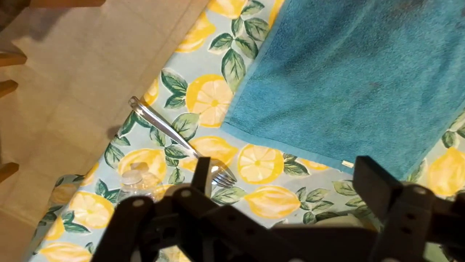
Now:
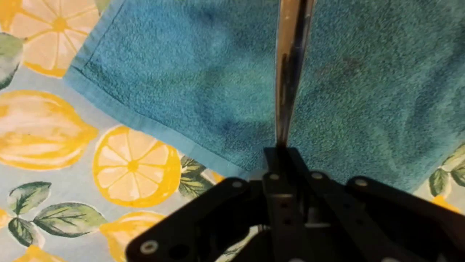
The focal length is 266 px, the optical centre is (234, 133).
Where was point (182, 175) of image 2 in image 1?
[284, 163]
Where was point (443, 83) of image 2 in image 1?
[438, 83]
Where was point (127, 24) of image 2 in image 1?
[247, 96]
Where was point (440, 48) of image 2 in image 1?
[431, 64]
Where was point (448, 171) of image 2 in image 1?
[454, 131]
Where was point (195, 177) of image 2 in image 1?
[292, 162]
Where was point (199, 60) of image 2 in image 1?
[286, 104]
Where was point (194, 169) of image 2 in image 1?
[290, 158]
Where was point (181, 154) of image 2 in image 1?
[282, 152]
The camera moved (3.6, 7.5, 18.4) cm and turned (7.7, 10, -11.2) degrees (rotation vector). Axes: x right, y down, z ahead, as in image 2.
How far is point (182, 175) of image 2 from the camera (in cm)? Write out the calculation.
In image 1: (284, 163)
Lens distortion: small
Corrected for the turn = (284, 163) rotated by (-7.7, -10, 11.2) degrees = (228, 204)
Shift in x = 228 - 182 = 46 px
Pixels from centre = 228 - 234 = -6 px
Depth = (focal length * move right - pixels from centre * move ahead) / shift = (266 * 3.6 - (-6) * 18.4) / 46 = (957.6 - (-110.4)) / 46 = 1068 / 46 = 23.2 cm
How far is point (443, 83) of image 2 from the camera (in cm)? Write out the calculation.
In image 1: (438, 83)
Lens distortion: small
Corrected for the turn = (438, 83) rotated by (-7.7, -10, 11.2) degrees = (373, 154)
Shift in y = 154 - 83 = 71 px
Pixels from centre = 154 - 133 = 21 px
Depth = (focal length * move down - pixels from centre * move ahead) / shift = (266 * 7.5 - 21 * 18.4) / 71 = (1995 - 386.4) / 71 = 1608.6 / 71 = 22.7 cm
